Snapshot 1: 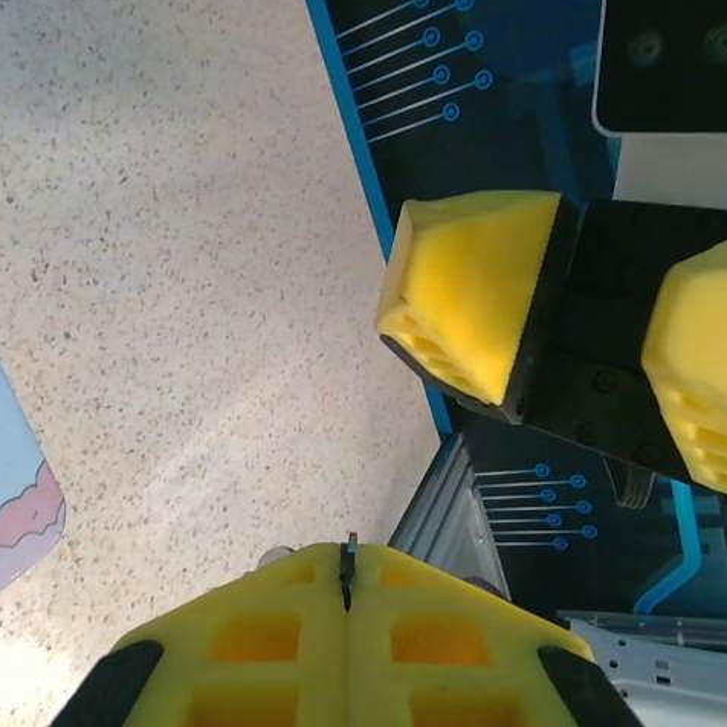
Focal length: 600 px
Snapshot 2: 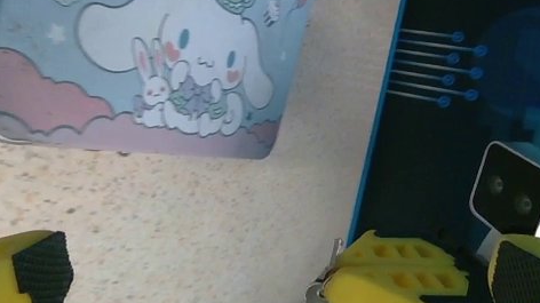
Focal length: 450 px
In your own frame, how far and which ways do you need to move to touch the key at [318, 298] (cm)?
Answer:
Right 1.9 centimeters / down 9.8 centimeters / forward 6.6 centimeters.
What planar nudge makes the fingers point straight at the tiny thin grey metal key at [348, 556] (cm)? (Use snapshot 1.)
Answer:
Right 0.0 centimeters / up 0.9 centimeters.
